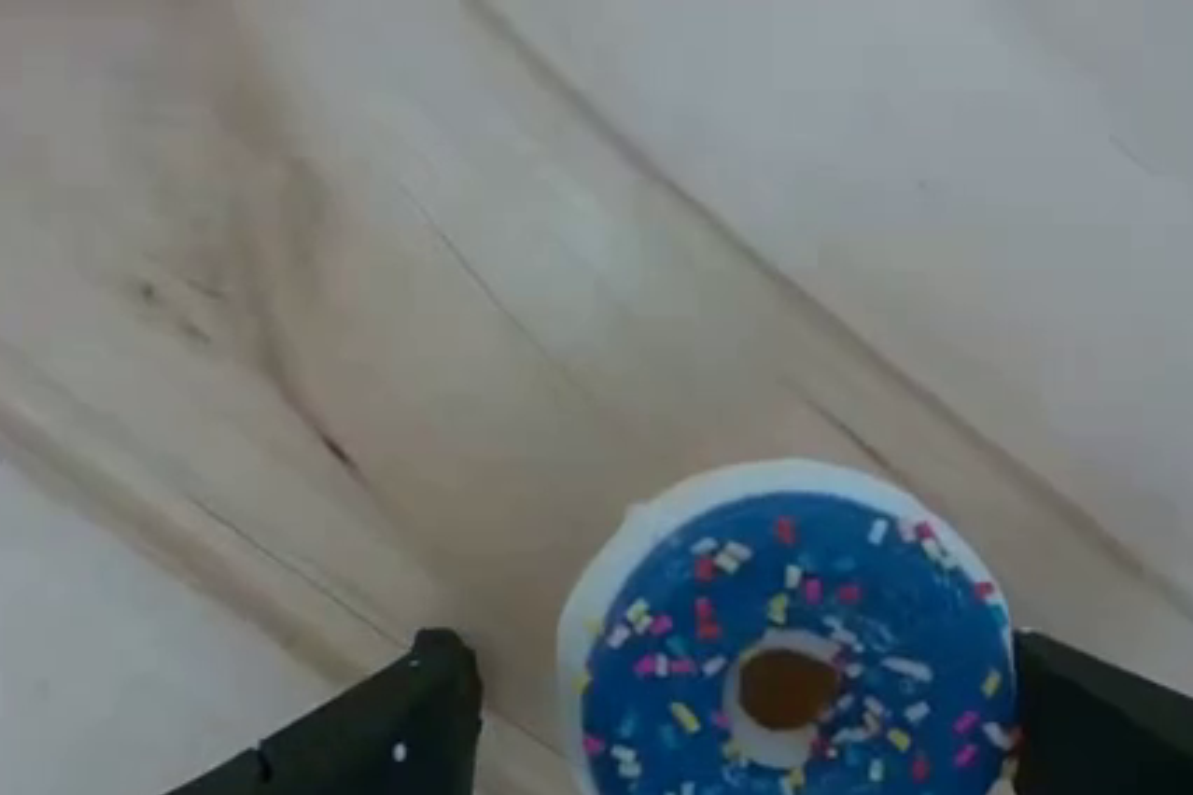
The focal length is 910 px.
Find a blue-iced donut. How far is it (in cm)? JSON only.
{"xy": [813, 569], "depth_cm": 8.9}
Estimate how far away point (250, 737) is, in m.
0.109
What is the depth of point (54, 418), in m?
0.104
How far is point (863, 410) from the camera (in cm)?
10.2
